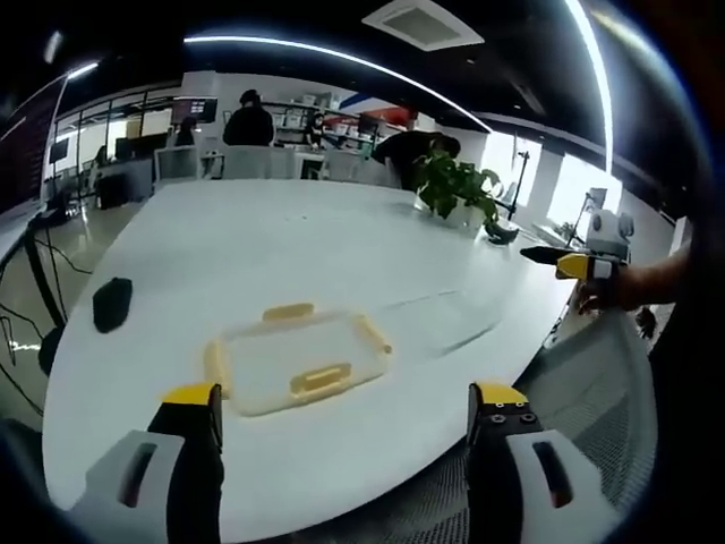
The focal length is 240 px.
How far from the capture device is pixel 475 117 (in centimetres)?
465.0

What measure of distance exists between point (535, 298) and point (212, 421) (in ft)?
2.23

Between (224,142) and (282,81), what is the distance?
3791 millimetres

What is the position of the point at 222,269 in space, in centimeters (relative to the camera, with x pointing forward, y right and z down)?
(35.2, -21.7, -1.0)

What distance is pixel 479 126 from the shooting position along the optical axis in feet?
16.14

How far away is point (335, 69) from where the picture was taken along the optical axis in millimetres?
3896

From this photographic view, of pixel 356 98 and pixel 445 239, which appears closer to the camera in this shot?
pixel 445 239

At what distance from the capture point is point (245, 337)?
0.25 metres

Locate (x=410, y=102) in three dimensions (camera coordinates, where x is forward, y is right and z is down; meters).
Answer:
(5.098, 1.479, -4.608)

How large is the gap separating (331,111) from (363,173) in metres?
4.33

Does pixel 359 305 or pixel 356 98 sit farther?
pixel 356 98

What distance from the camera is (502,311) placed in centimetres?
41.3

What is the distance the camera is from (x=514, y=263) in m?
0.70

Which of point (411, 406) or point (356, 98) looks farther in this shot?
point (356, 98)

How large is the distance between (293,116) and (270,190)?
5.30m

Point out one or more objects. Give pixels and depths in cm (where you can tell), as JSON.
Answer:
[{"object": "white table", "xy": [283, 239], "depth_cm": 48.7}, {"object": "clear plastic food container", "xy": [297, 357]}, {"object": "potted plant", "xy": [453, 187], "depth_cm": 77.9}]

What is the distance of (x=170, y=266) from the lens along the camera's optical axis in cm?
32.3

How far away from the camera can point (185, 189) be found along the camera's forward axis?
2.460 feet
